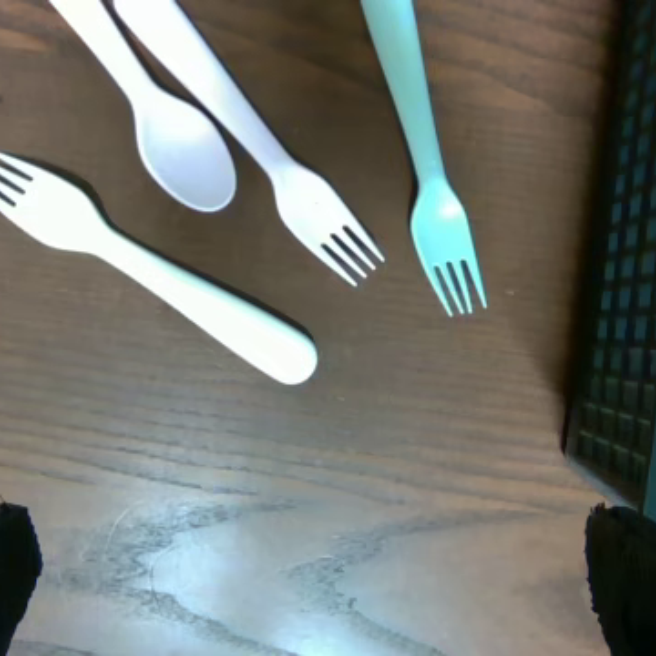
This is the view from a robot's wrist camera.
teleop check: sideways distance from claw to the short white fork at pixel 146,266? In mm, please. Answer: left by 66
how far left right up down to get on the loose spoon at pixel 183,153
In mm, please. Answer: left by 50 / up by 29
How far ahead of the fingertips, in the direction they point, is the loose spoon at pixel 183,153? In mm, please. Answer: 184
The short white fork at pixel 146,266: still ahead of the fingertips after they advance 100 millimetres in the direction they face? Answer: yes
